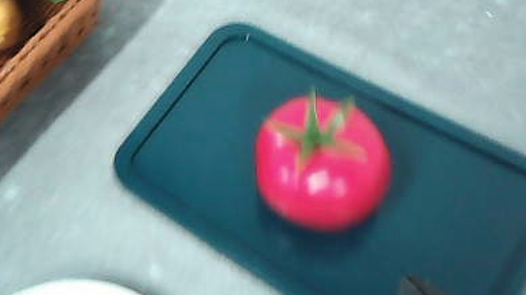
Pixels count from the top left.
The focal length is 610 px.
Measure the dark tray for me, longest side. Round it.
The maximum extent of the dark tray is roughly 0.26m.
How about the glossy red tomato, does it exceed 0.034m across? Write 1 for yes and 0 for no.
1
